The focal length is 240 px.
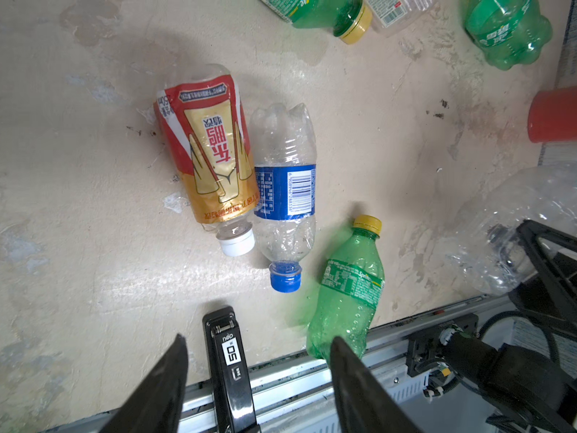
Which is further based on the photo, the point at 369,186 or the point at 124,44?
the point at 369,186

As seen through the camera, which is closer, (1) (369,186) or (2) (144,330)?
(2) (144,330)

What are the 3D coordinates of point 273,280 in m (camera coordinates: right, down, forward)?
(-0.016, 0.058, 0.236)

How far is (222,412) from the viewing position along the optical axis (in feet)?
0.76

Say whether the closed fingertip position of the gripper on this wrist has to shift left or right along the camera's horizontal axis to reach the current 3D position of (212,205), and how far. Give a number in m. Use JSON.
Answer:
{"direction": "left", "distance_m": 0.042}

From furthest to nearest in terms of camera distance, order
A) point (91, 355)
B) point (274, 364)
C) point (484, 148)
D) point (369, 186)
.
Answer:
point (484, 148) > point (369, 186) > point (274, 364) > point (91, 355)

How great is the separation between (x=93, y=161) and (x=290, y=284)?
0.19 m

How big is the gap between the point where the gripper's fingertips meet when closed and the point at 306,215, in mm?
128

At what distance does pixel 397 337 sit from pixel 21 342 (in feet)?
1.49

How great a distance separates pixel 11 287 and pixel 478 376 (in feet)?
1.85

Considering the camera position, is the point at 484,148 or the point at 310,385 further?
the point at 484,148

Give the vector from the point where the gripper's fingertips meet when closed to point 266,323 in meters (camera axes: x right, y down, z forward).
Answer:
(-0.014, 0.064, 0.182)

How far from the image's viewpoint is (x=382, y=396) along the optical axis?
0.07 meters

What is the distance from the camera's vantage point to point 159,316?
21.2cm

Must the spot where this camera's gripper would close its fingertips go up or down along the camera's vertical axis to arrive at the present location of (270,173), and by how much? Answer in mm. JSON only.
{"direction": "up", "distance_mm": 81}

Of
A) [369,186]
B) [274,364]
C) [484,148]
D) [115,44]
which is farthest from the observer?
[484,148]

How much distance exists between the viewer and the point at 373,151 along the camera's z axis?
0.32 metres

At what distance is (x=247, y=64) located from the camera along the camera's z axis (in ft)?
0.71

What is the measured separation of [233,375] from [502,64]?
1.748ft

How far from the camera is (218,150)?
0.518ft

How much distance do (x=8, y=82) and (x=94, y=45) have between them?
5.9 centimetres

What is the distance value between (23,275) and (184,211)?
0.12 metres

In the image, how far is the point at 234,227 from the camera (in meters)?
0.20

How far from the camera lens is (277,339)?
288 mm

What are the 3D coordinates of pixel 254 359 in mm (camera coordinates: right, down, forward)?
(-41, 151, 275)

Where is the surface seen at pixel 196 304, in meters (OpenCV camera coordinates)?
(-0.091, 0.079, 0.228)

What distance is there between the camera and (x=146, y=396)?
61 millimetres
